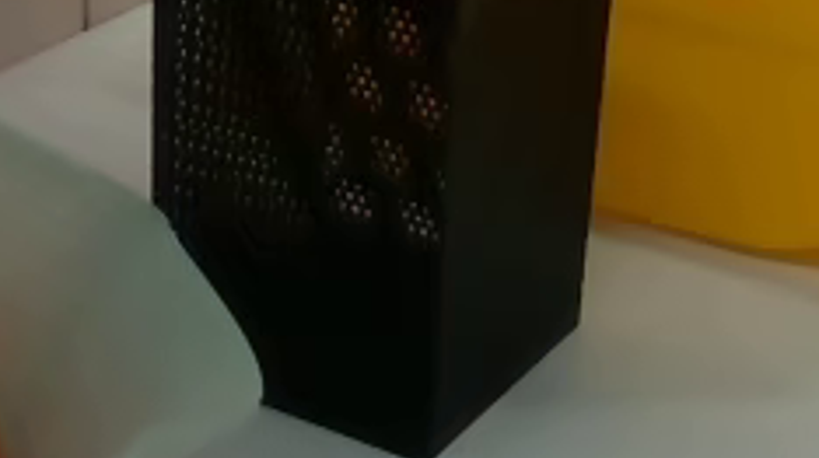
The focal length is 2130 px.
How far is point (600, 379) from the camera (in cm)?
47.1
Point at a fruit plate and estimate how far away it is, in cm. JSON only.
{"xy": [124, 305], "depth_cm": 39.8}
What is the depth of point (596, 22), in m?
0.452
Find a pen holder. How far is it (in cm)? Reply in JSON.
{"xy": [383, 127], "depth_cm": 41.0}
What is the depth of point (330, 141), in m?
0.417
